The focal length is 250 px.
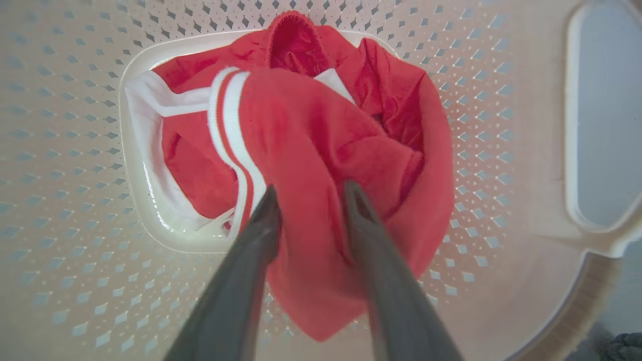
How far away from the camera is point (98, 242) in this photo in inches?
6.59

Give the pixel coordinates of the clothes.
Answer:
(300,140)

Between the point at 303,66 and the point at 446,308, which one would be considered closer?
the point at 446,308

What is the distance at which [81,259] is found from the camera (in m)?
0.152

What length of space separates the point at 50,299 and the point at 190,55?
18.5cm

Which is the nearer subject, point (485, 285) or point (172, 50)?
point (485, 285)

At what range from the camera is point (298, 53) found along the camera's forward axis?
0.659 ft

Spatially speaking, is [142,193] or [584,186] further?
[142,193]

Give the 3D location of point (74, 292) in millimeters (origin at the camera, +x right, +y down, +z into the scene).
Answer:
(-146, 70, 140)

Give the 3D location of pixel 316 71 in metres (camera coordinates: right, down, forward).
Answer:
(-0.003, -0.084, 0.202)

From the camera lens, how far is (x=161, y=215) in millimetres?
214

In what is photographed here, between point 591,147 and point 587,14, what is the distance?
0.197ft

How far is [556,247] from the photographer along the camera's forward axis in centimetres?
12.1

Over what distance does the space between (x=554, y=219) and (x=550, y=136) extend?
0.143ft

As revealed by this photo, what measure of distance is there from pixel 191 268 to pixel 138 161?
4.04 inches

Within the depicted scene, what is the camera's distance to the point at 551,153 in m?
0.124

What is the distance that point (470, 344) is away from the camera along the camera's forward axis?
4.90 inches

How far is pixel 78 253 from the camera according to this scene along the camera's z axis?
0.501 feet
